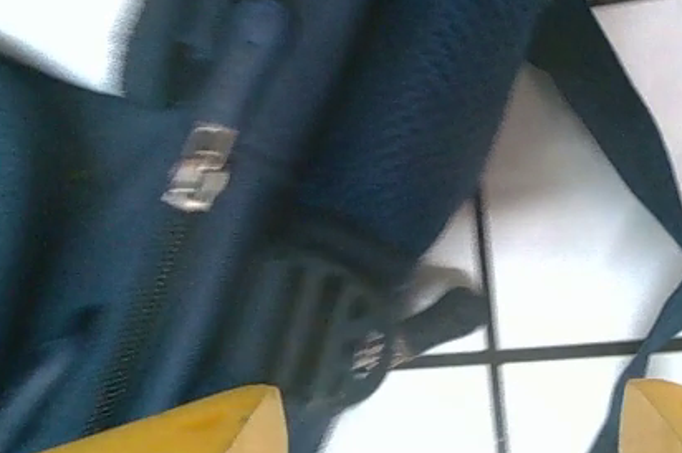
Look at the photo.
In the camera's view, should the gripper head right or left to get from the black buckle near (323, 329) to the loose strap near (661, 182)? right
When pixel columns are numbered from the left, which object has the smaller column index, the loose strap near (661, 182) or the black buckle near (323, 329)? the black buckle
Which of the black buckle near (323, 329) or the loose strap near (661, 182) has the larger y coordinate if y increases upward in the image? the loose strap
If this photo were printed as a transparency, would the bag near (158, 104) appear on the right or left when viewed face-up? left
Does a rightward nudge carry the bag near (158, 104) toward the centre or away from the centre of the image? toward the centre
